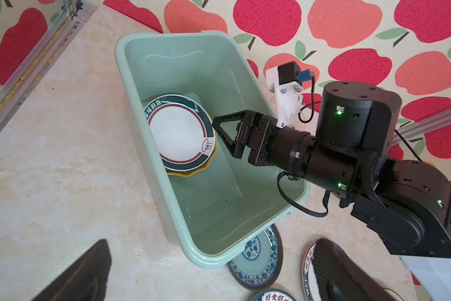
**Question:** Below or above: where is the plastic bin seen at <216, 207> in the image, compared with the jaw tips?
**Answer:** In the image, the plastic bin seen at <216, 207> is above the jaw tips.

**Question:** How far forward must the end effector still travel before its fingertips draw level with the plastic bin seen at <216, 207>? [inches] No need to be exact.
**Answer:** Around 12 inches to go.

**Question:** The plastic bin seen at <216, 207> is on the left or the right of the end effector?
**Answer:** That's right.

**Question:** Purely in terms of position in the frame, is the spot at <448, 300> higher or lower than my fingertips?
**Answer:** In the frame, the spot at <448, 300> appears lower than the fingertips.

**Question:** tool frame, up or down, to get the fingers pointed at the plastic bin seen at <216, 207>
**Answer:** It's down in the gripper's frame.

